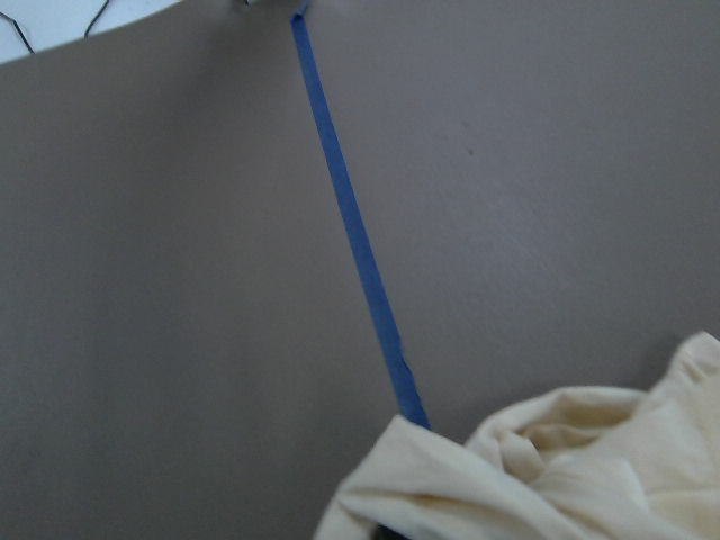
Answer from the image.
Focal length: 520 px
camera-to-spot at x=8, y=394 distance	262 millimeters
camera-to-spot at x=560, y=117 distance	294 millimeters
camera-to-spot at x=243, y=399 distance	241 millimeters
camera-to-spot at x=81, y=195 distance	323 millimeters
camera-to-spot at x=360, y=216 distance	282 millimeters
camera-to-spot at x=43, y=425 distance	250 millimeters
